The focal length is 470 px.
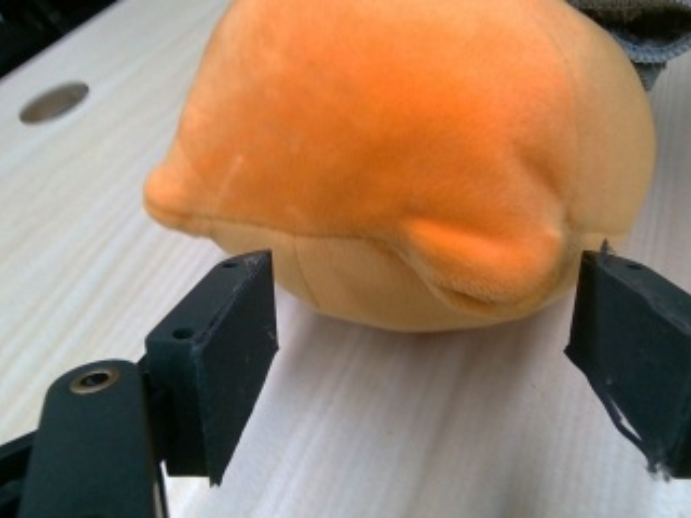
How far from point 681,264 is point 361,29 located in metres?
0.138

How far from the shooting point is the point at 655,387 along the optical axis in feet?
0.233

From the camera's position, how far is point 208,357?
7.2 centimetres

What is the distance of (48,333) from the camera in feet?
0.683

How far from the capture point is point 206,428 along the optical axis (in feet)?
0.239

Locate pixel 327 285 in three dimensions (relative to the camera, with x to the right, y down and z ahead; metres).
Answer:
(-0.004, 0.006, 0.103)

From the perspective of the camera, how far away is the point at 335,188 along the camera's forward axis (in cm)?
9.8

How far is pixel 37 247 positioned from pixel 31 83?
0.205 meters

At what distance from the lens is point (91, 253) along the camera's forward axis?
0.234m

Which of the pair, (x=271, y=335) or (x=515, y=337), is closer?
(x=271, y=335)

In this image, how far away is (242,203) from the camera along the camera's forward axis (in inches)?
3.81

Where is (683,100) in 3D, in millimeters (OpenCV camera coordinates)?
(157, -74, 204)

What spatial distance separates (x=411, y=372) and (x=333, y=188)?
82mm

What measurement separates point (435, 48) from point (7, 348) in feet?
0.699

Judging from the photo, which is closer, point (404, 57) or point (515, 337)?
point (404, 57)

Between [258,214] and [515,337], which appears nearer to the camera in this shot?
[258,214]

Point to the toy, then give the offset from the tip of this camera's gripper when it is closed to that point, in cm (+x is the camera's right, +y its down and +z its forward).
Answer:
(404, 162), offset (-0.7, -2.7, -1.7)

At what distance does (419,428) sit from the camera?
0.144 metres
